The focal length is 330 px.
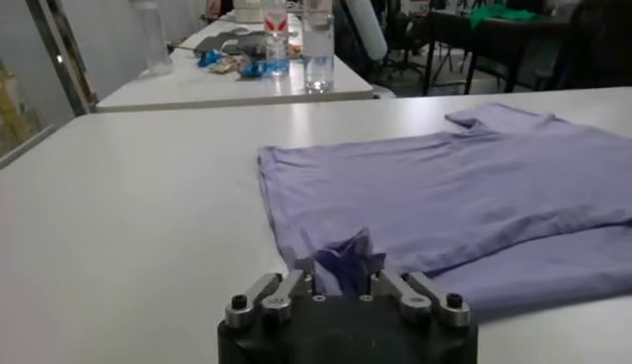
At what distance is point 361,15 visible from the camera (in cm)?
208.6

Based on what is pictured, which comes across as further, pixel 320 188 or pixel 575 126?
pixel 575 126

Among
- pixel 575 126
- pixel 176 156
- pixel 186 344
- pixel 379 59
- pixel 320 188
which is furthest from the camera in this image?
pixel 379 59

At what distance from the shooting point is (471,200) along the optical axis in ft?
1.167

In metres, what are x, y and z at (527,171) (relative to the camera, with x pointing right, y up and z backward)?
(0.267, 0.020, -0.407)

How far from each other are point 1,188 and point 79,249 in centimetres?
19.4

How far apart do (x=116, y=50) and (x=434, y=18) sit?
2530 mm

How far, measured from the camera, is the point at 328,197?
36.4 centimetres

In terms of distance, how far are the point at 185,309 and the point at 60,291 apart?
10.9 centimetres

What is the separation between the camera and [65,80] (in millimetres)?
747

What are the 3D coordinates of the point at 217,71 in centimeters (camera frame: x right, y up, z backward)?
(-27.1, 31.7, -89.2)

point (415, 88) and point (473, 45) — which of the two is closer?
point (473, 45)

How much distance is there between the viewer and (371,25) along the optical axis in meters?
2.129

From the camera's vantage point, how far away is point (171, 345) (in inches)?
8.70

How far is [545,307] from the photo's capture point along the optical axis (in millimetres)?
248

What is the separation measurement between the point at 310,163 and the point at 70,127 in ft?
1.466

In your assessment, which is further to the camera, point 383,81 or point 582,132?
point 383,81

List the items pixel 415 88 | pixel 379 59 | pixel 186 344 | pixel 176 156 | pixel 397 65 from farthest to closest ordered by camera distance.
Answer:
pixel 397 65, pixel 415 88, pixel 379 59, pixel 176 156, pixel 186 344

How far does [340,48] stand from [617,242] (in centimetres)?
286.0

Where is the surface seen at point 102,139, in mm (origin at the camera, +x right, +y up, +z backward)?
(-339, 75, -512)

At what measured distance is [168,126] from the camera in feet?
1.826

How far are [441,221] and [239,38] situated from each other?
1324mm

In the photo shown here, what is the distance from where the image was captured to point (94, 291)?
261 millimetres
